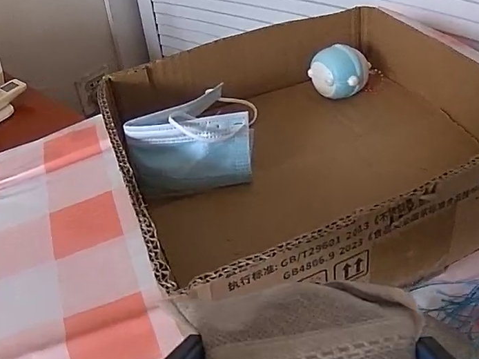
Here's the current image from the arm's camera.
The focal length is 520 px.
**I need the width of the small round blue toy.**
The span of the small round blue toy from edge to edge is 4.9 centimeters.

**Could you work out the distance between the blue face mask seen at 178,151 and the cardboard box seen at 423,145?**
In the real scene, the blue face mask seen at 178,151 and the cardboard box seen at 423,145 are separated by 18.0 centimeters, point to point.

**Guess how far the small round blue toy is from the lens.**
From where the picture was taken, the small round blue toy is about 40.9 centimeters away.

**Is the cardboard box nearer the camera than the blue face mask seen at 178,151, or is it the reverse?**
Checking the cardboard box against the blue face mask seen at 178,151, the one with less depth is the blue face mask.

